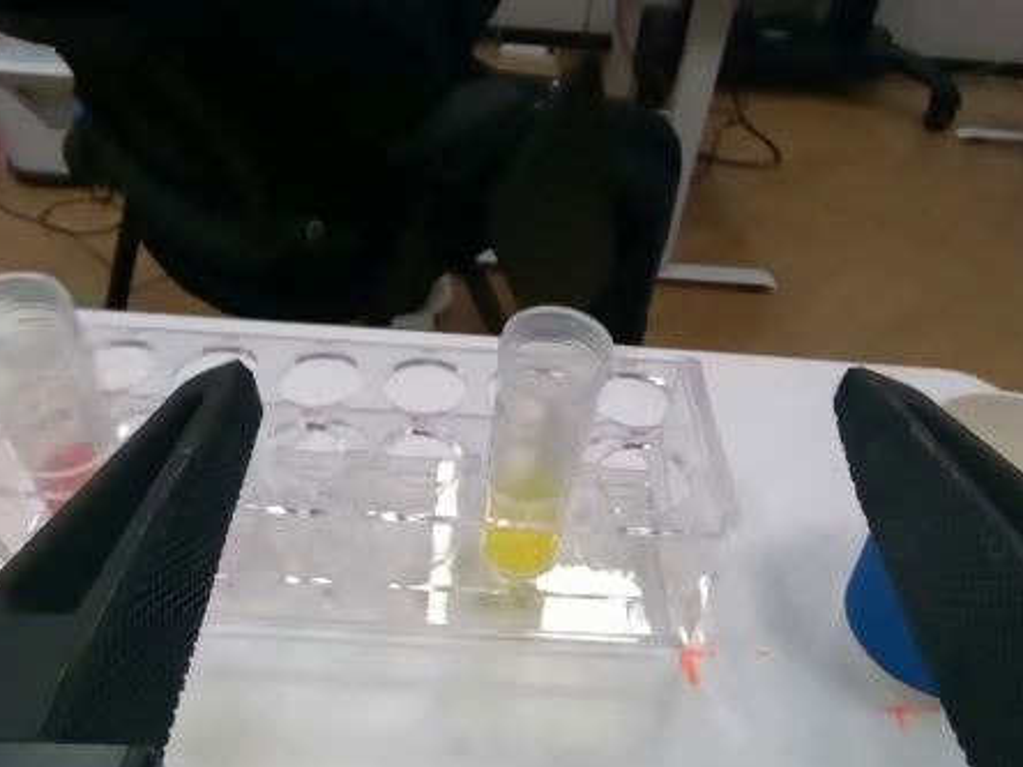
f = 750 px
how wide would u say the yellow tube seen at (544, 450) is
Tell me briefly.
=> The yellow tube seen at (544, 450) is approximately 1.0 inches in width.
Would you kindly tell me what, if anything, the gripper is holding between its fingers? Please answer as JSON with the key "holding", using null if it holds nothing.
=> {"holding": null}
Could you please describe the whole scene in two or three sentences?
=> A clear plastic rack with round holes stands on a white table, holding a tube with yellow liquid in it, and another tube with something pinkish-red inside is at the left edge. Two dark gripper fingers reach in from the sides, and a blue object is partly hidden behind the right one. In the background, someone or something in dark clothing is by the table, with a brown floor, cables and furniture legs beyond.
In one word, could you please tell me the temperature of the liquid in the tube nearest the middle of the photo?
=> Unknown
